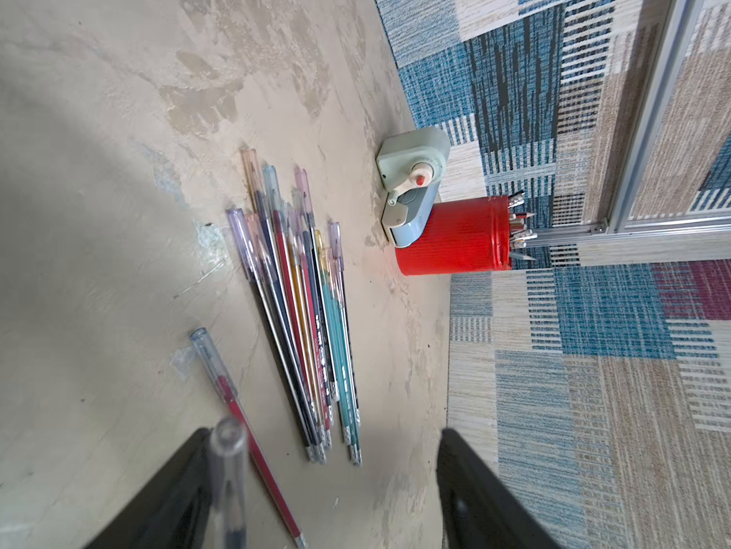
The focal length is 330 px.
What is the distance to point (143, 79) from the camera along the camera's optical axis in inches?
5.94

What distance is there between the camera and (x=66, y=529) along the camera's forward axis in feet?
0.386

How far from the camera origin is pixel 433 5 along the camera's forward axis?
0.509 metres

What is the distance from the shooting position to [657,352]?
2.467 ft

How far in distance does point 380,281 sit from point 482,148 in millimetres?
454

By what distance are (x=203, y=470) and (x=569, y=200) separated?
36.84 inches

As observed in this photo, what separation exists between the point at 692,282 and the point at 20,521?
1.056m

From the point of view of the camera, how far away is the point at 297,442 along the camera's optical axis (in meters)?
0.255

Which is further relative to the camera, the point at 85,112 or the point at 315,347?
the point at 315,347

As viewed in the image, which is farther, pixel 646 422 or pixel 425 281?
pixel 646 422

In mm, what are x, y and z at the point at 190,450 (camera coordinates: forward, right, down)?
(78, -44, 41)

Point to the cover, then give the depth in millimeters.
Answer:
(228, 462), 85 millimeters

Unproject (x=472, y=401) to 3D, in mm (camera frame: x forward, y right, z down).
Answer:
(831, 250, 284)

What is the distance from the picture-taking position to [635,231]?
84.1 cm

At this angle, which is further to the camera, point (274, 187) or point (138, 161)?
point (274, 187)

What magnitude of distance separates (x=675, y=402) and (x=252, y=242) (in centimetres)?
87.0

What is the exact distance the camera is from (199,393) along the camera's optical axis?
0.174 metres

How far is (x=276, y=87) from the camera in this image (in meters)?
0.250
